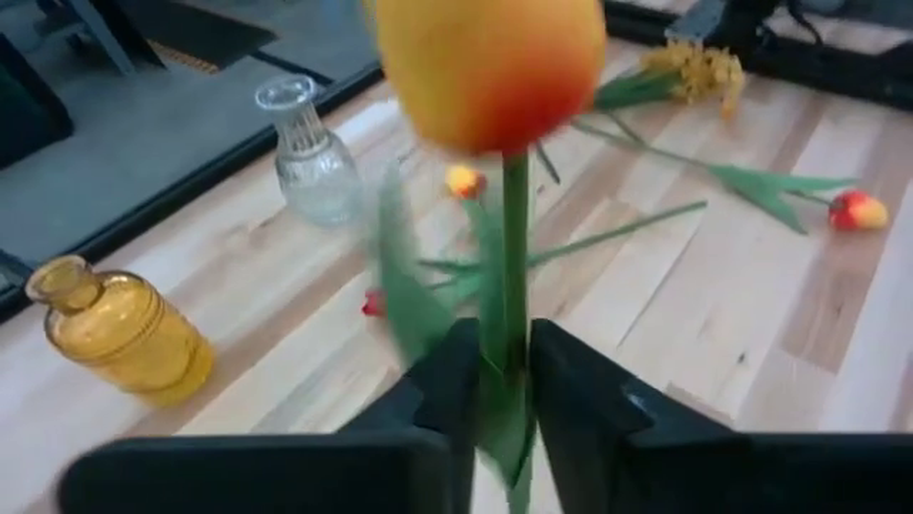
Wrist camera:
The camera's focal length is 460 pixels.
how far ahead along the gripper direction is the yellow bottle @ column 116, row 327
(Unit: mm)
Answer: approximately 163 millimeters
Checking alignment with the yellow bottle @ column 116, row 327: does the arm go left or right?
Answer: left
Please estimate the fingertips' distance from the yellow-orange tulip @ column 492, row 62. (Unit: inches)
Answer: approximately 2.5 inches
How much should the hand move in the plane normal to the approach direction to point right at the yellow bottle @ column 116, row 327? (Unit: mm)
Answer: left: 231 millimeters and down: 84 millimeters
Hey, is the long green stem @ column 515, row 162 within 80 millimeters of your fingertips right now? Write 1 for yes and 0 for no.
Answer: 1
